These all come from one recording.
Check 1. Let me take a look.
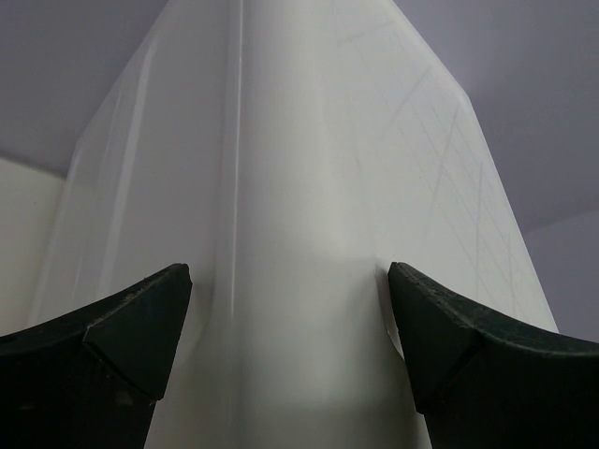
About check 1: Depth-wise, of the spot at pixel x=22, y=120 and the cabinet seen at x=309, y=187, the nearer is the cabinet seen at x=309, y=187.
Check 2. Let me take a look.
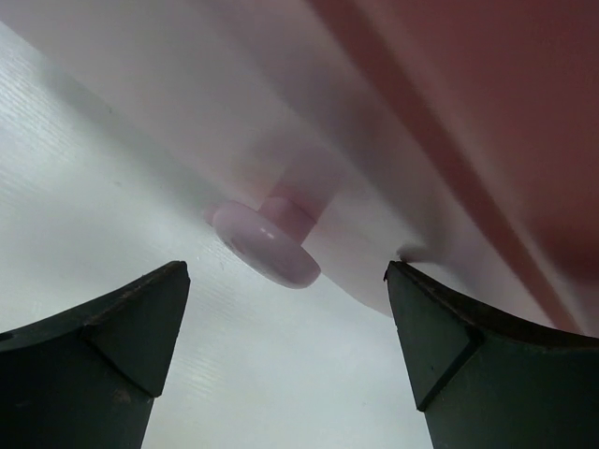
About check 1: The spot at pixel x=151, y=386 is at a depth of 113 mm.
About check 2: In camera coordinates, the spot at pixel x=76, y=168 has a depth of 274 mm.
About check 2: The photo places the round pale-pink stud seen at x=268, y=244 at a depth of 130 mm.
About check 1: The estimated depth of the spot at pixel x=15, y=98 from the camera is 384 mm.
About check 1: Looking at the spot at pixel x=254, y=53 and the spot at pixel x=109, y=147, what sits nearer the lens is the spot at pixel x=254, y=53.
